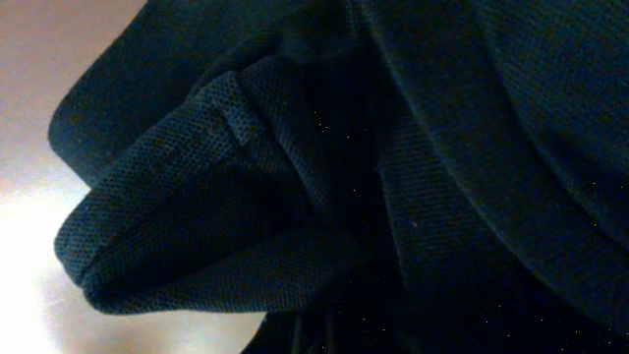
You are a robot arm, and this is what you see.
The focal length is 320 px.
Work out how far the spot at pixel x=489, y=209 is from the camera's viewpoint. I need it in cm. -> About 7.8 cm
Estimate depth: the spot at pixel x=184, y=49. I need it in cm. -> About 10.7 cm
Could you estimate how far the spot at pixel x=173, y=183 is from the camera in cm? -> About 7.7 cm
